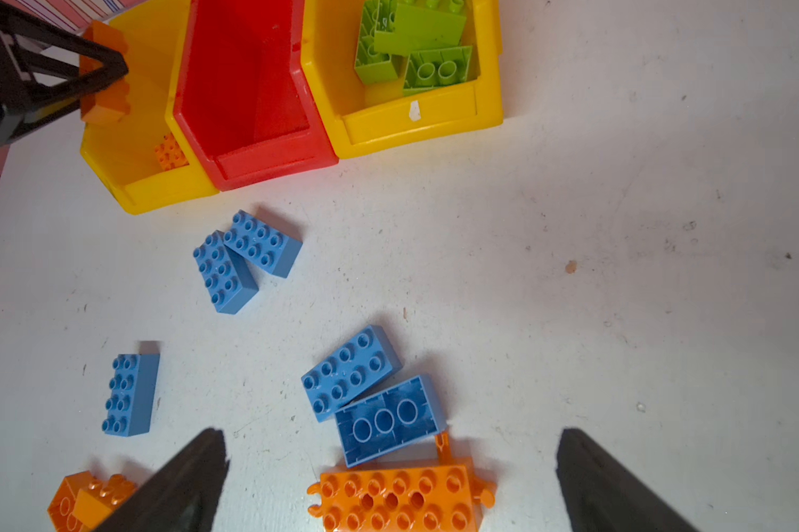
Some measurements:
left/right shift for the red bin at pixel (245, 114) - 143 mm left.
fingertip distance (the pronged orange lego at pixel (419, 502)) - 143 mm.
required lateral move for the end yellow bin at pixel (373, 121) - Left.
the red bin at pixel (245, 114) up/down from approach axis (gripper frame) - 40 mm up.
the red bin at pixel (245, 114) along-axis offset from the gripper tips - 295 mm.
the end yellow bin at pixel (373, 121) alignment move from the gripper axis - 16 mm left, then 49 mm up.
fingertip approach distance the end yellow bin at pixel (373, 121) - 201 mm.
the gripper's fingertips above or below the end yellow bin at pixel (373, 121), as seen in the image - Below.
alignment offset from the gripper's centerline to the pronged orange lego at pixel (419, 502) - 15 mm right, then 129 mm down.
